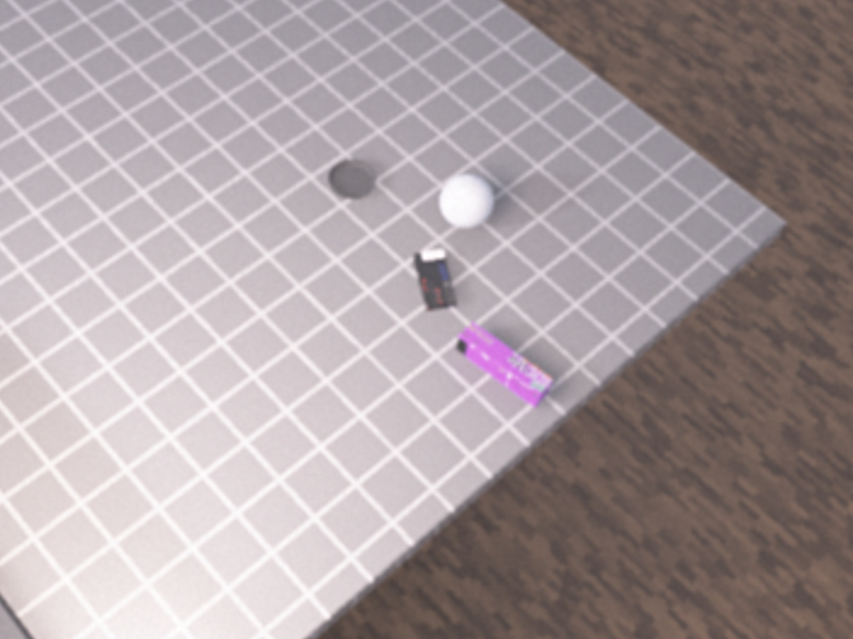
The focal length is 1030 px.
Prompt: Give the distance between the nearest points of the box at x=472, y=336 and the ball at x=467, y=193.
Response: 12.4 centimetres.

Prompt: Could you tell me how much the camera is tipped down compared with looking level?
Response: 58 degrees.

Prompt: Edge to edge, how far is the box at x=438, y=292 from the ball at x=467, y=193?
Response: 3.2 centimetres.

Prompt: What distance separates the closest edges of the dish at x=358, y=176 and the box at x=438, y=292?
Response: 9.4 centimetres.

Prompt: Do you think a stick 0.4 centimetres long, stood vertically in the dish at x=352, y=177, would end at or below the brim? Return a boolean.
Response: True

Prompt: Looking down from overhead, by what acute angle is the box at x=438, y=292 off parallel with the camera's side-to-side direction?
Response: 78 degrees.

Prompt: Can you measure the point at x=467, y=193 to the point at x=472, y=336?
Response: 16.3 centimetres.

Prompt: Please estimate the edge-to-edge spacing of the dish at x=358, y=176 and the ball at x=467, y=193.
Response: 7.9 centimetres.

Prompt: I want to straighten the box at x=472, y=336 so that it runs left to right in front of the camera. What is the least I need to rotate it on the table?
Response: 39 degrees.

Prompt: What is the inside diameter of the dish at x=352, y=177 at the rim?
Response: 5.2 centimetres.

